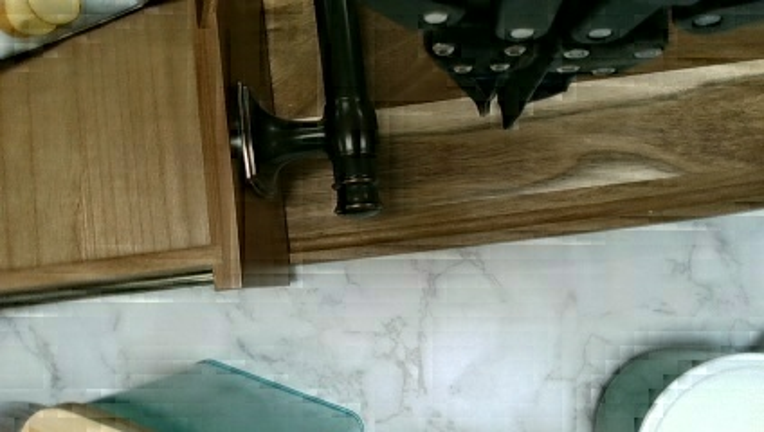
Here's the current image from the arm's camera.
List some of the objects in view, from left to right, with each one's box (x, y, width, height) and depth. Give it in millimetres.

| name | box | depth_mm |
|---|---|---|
| wooden drawer | [0, 0, 764, 301] | 324 |
| white plate | [640, 353, 124, 79] | 242 |

